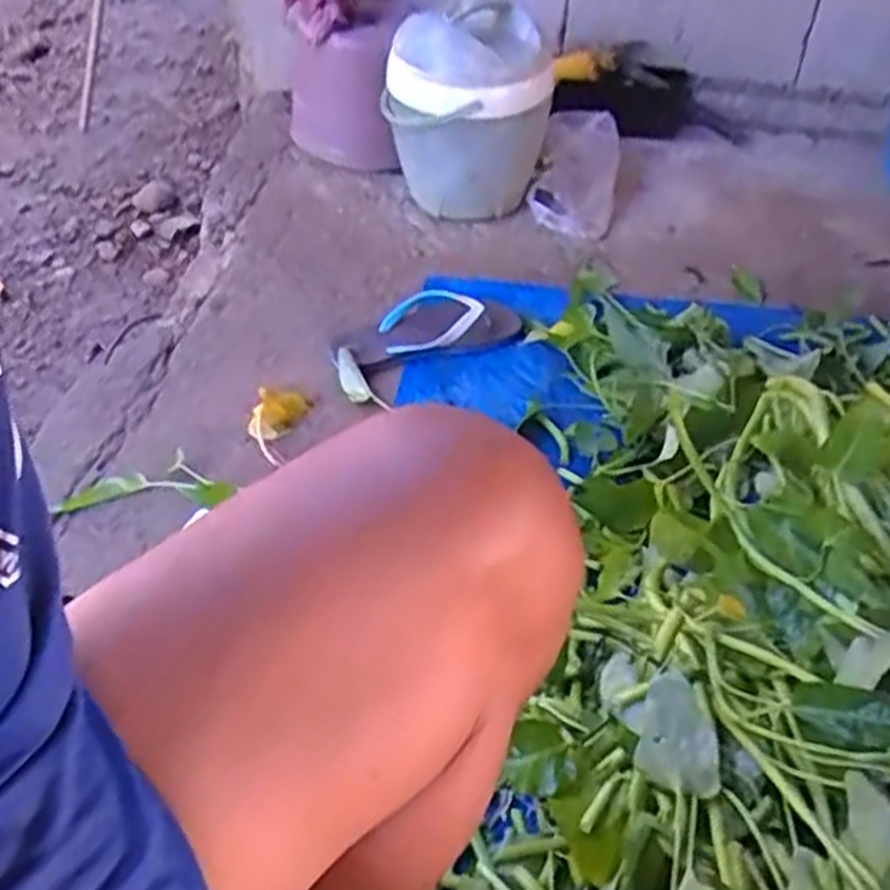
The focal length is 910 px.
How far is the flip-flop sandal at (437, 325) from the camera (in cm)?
117.3
